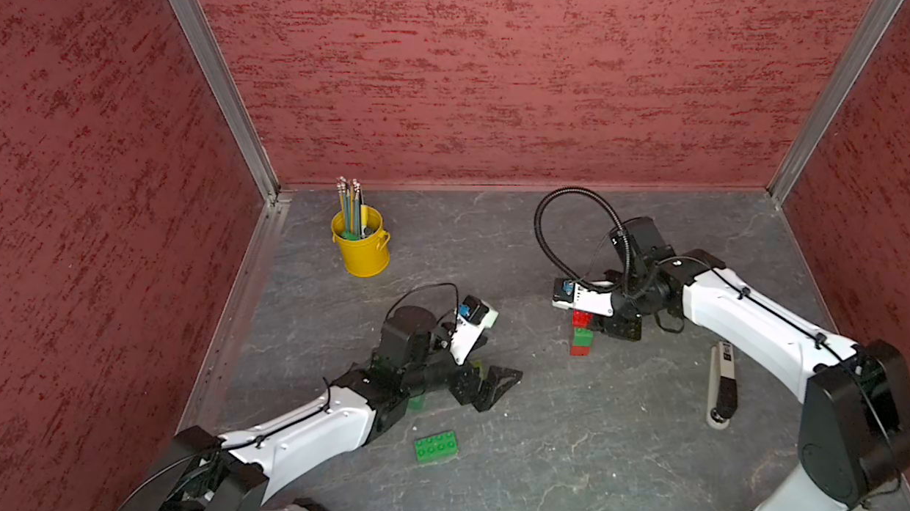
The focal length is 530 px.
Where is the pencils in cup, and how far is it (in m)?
(351, 207), 1.007 m
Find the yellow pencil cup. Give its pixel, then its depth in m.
(366, 247), 1.009 m
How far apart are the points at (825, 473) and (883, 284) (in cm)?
59.7
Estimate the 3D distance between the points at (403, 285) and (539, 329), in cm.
28.5
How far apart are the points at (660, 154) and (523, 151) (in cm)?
30.5
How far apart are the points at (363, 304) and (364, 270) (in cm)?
7.4
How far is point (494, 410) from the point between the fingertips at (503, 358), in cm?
12.2
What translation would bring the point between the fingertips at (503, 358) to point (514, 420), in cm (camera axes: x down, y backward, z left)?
11.6, -5.3, -2.0
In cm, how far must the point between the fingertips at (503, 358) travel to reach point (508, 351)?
13.6
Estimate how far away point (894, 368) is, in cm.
47.2
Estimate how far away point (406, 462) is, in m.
0.850
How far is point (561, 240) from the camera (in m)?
1.150
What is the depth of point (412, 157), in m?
1.185
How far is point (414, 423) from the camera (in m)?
0.888
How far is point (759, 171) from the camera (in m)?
1.225
